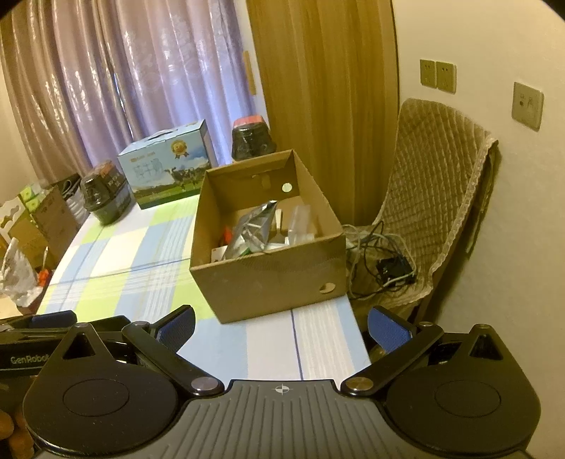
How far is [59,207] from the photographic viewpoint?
1.18 m

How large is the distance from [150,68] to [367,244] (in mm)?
1578

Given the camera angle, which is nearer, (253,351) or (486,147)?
(253,351)

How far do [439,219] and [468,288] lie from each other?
0.852 ft

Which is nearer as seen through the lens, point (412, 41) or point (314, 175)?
point (412, 41)

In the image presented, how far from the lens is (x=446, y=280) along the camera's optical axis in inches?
32.33

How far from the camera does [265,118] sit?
87.4cm

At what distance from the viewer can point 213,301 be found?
376 mm

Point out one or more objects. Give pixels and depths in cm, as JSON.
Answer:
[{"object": "quilt-covered chair", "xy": [434, 197], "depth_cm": 68.6}]

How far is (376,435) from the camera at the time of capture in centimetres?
4.0

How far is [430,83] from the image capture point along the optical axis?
612 millimetres

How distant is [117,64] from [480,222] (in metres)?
1.94

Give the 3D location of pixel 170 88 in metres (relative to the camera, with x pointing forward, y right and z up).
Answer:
(1.320, -0.684, 0.962)

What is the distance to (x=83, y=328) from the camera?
0.228ft

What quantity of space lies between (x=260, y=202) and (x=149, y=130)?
50.18 inches

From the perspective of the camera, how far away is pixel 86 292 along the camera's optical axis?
0.52 m

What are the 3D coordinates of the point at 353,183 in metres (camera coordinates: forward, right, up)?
(1.029, 0.291, 0.252)

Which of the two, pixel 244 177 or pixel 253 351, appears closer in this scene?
pixel 253 351
